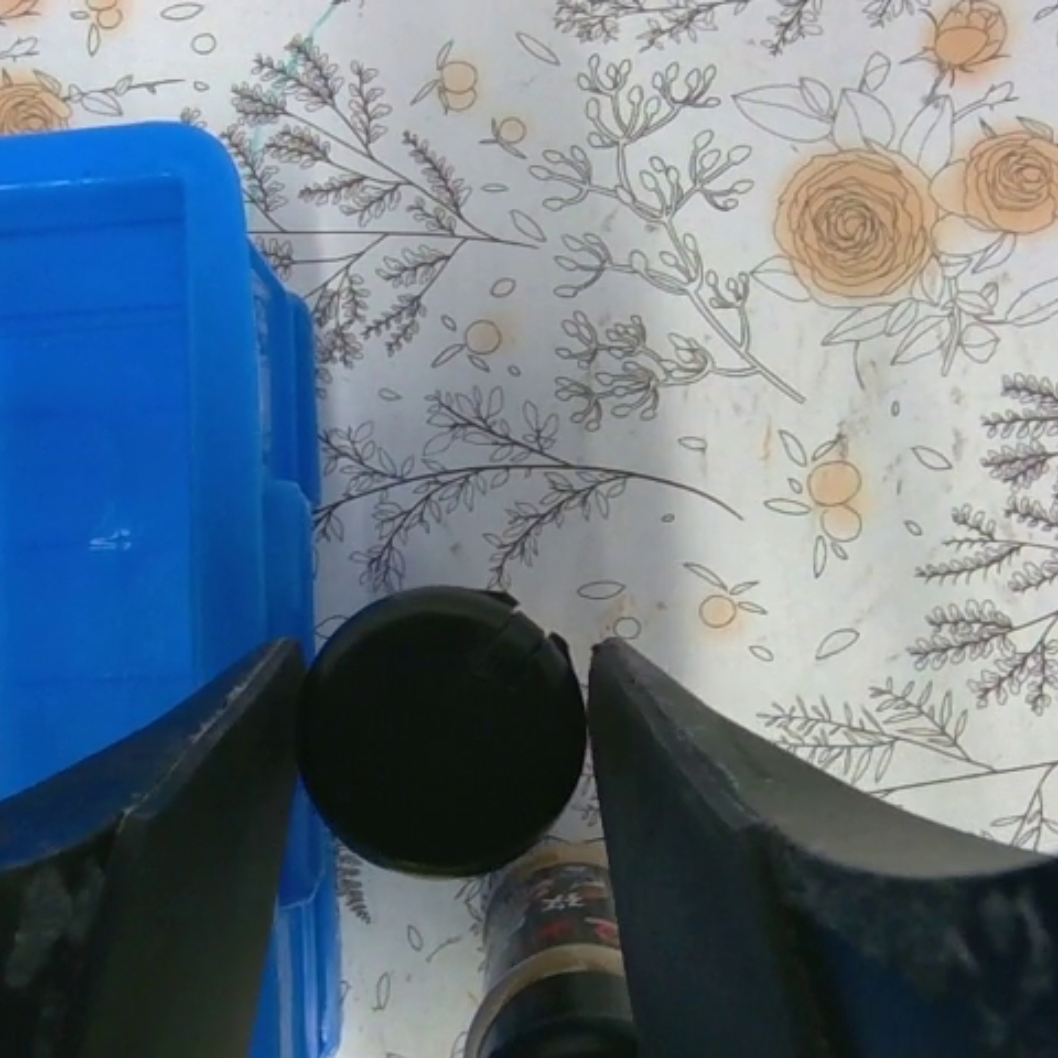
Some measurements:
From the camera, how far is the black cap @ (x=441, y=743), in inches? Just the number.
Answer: 5.2
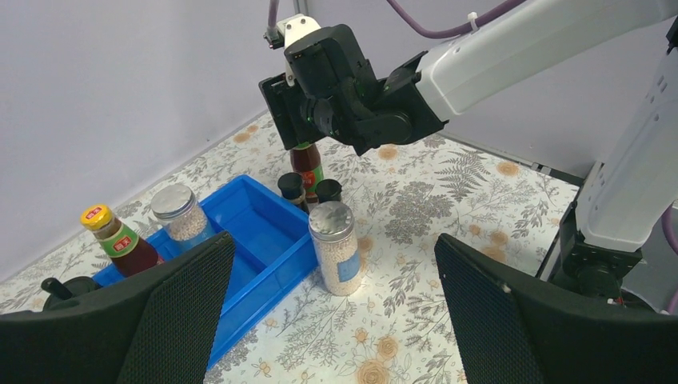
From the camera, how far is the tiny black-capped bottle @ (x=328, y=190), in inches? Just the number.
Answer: 20.9
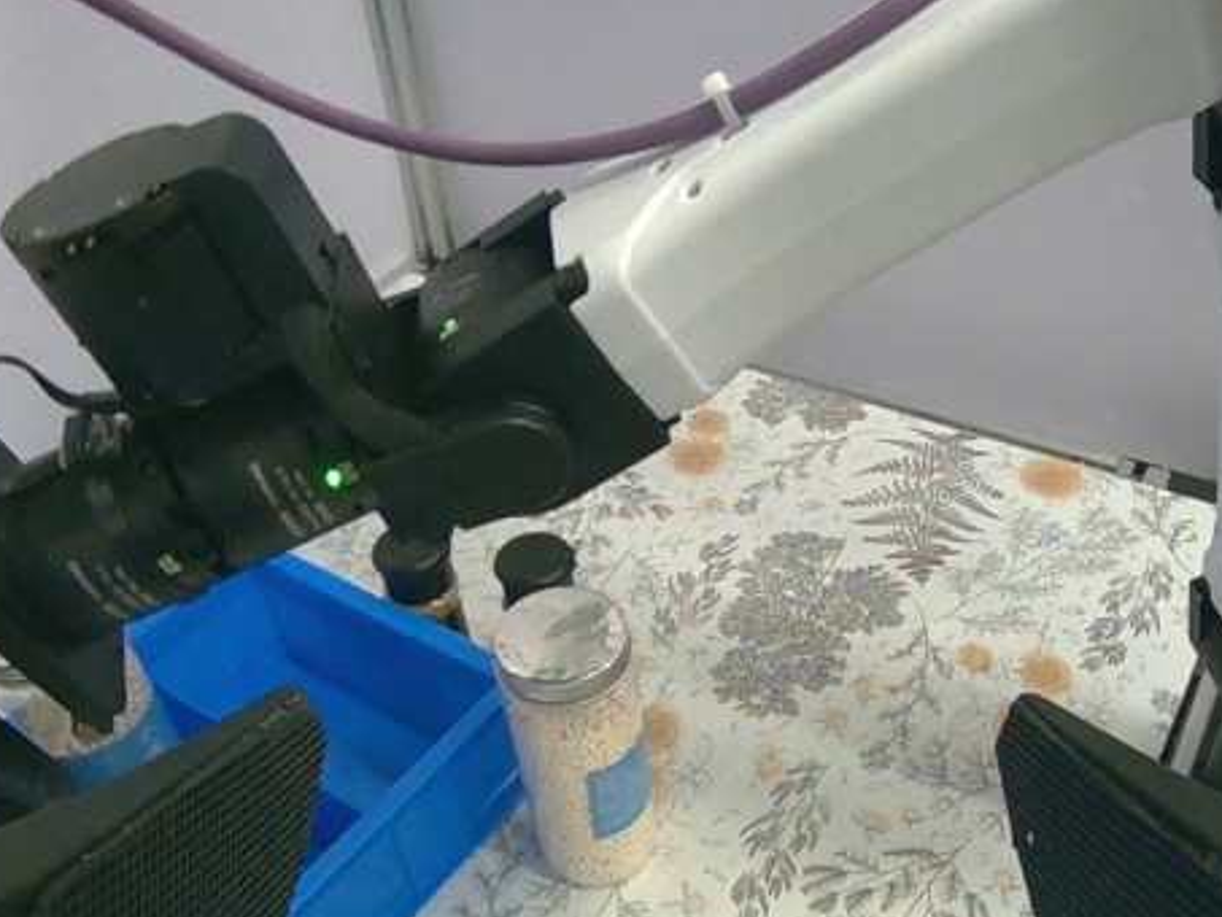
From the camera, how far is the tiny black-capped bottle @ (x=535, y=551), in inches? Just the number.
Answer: 23.2
